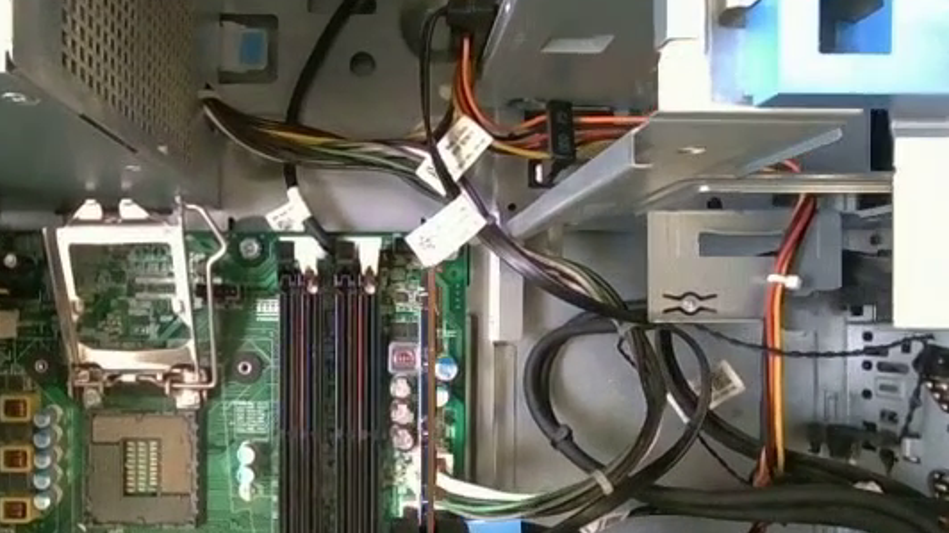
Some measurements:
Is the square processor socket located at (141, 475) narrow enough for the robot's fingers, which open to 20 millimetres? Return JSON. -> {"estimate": false}
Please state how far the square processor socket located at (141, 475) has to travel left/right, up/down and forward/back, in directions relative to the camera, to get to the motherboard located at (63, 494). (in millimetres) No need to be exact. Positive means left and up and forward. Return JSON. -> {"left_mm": 30, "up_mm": -8, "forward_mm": 1}
